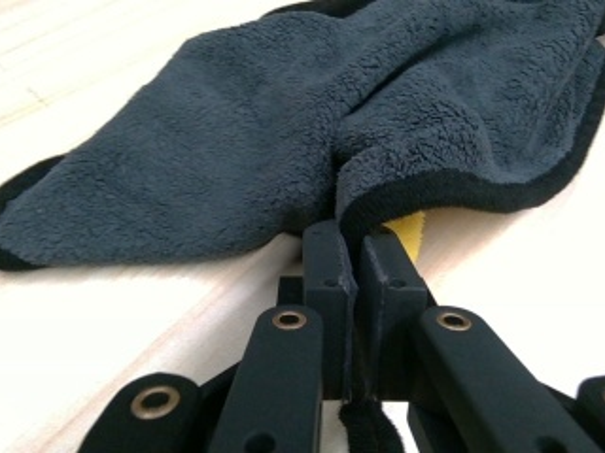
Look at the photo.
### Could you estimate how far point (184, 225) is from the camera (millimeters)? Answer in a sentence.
Point (184, 225) lies at roughly 160 millimeters from the camera.

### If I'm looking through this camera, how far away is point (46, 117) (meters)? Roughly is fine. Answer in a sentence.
Point (46, 117) has a depth from the camera of 0.19 meters.

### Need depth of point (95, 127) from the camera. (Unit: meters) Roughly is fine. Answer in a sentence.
From where the picture was taken, point (95, 127) is about 0.19 meters away.

